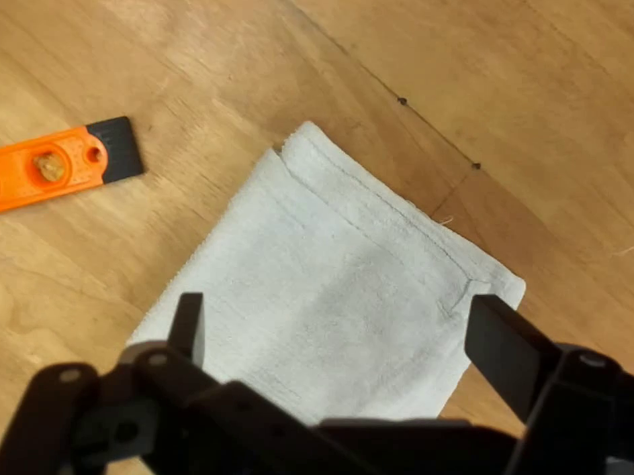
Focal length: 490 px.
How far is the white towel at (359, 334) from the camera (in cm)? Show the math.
Real span ≈ 21.3 cm
Opposite edges: (214, 228), (447, 399)
Span in the image = √((447 - 214)² + (399 - 228)²) = 289 px
Distance from the camera = focal length · real span / span in the image = 490 · 21.3 / 289 = 36.1 cm
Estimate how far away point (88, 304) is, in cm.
35.7
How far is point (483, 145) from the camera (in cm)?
33.3
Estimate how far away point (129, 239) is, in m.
0.348
